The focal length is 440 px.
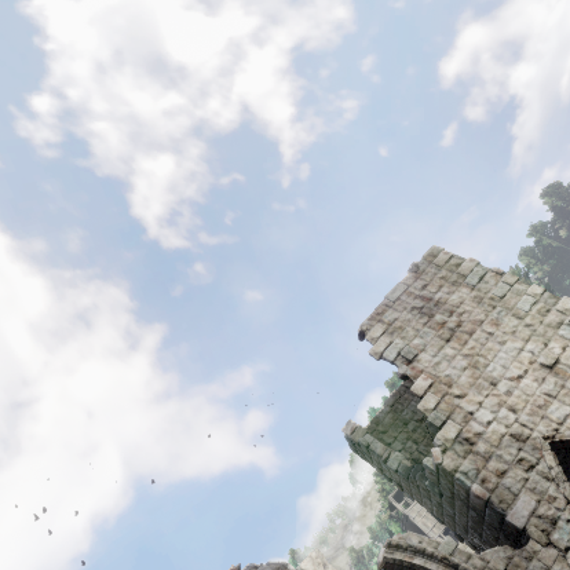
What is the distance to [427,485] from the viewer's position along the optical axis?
12031 mm

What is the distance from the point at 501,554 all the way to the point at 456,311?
6159 millimetres

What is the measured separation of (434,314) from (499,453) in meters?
4.25

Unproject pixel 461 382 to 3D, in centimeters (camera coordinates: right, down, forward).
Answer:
(470, 254, 1128)

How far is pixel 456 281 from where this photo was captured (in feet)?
43.9

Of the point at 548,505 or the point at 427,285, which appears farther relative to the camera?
the point at 427,285

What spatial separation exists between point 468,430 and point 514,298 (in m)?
4.29

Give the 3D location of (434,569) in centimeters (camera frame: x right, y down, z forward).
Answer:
(311, 582, 884)

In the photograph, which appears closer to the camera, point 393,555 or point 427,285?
point 393,555

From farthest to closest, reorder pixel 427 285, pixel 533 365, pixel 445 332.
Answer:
1. pixel 427 285
2. pixel 445 332
3. pixel 533 365

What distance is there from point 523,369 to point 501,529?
3828 mm

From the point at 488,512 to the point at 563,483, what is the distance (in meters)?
1.75

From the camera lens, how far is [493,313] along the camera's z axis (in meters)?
12.3

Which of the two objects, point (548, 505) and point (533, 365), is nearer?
point (548, 505)

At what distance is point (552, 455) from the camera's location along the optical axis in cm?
958

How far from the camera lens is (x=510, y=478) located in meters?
9.53

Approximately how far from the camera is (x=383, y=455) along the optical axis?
47.5 feet

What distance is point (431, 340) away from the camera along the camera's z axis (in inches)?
485

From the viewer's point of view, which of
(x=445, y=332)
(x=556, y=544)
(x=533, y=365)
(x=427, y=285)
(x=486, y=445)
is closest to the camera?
(x=556, y=544)

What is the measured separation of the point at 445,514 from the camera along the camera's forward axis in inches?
521

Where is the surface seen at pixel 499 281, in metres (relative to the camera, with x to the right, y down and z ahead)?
(6.52, -0.11, 12.90)

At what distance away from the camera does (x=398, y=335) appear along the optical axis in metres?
12.8

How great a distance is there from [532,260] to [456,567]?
74.9 m
